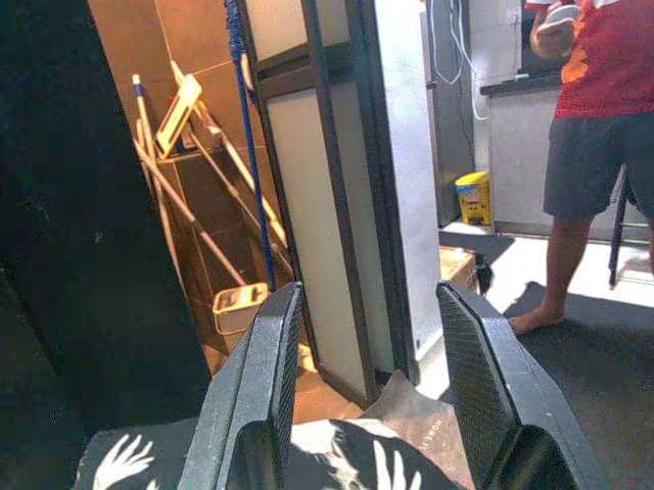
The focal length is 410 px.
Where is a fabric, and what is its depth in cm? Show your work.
Position in the image: (589, 148)
Edges: (598, 118), (598, 212)
Size in the image = 212 − 118 = 94 px
Real size ≈ 25.6 cm
Distance from the camera = focal length × real size ÷ size in the image = 410 × 25.6 ÷ 94 = 111.7 cm
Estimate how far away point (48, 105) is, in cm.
34.1
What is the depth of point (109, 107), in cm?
37.6
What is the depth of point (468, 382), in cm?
8.8
